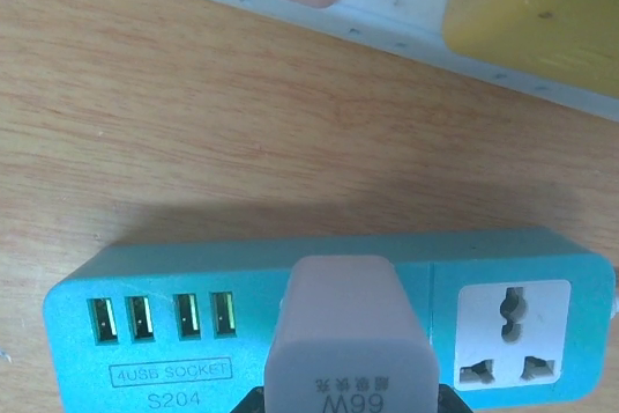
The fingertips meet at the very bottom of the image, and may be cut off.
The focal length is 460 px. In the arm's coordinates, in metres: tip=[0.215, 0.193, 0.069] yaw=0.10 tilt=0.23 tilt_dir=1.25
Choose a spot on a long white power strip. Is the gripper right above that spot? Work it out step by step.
Long white power strip: at (389, 13)
Where the gripper would land: (351, 411)
Error right in the picture ≈ 0.012 m
Error up in the picture ≈ 0.085 m
Picture right, in the arm's axes = (cos(yaw), sin(yaw)) = (cos(0.10), sin(0.10)) = (0.995, 0.100)
Picture up, in the arm's axes = (-sin(yaw), cos(yaw)) = (-0.100, 0.995)
Move = error right × picture right + error up × picture up = 0.012 × (0.995, 0.100) + 0.085 × (-0.100, 0.995) = (0.003, 0.086) m
New position = tip + move = (0.215, 0.193) + (0.003, 0.086) = (0.218, 0.279) m
Length of the move = √(0.003² + 0.086²) = 0.086 m
Lined up (within 0.02 m)? 0.086 ≥ 0.02, so no
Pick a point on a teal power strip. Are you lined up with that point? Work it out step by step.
Teal power strip: at (161, 329)
Where the gripper would land: (351, 411)
Error right in the picture ≈ -0.048 m
Error up in the picture ≈ 0.007 m
Picture right, in the arm's axes = (cos(yaw), sin(yaw)) = (cos(0.10), sin(0.10)) = (0.995, 0.100)
Picture up, in the arm's axes = (-sin(yaw), cos(yaw)) = (-0.100, 0.995)
Move = error right × picture right + error up × picture up = -0.048 × (0.995, 0.100) + 0.007 × (-0.100, 0.995) = (-0.048, 0.002) m
New position = tip + move = (0.215, 0.193) + (-0.048, 0.002) = (0.167, 0.195) m
Length of the move = √((-0.048)² + 0.002²) = 0.048 m
Lined up (within 0.02 m)? 0.048 ≥ 0.02, so no
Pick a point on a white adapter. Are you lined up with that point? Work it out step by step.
White adapter: at (350, 369)
Where the gripper would land: (351, 411)
Error right in the picture ≈ -0.002 m
Error up in the picture ≈ 0.020 m
Picture right, in the arm's axes = (cos(yaw), sin(yaw)) = (cos(0.10), sin(0.10)) = (0.995, 0.100)
Picture up, in the arm's axes = (-sin(yaw), cos(yaw)) = (-0.100, 0.995)
Move = error right × picture right + error up × picture up = -0.002 × (0.995, 0.100) + 0.020 × (-0.100, 0.995) = (-0.004, 0.020) m
New position = tip + move = (0.215, 0.193) + (-0.004, 0.020) = (0.211, 0.213) m
Length of the move = √((-0.004)² + 0.020²) = 0.02040 m
Lined up (within 0.02 m)? 0.02040 ≥ 0.02, so no
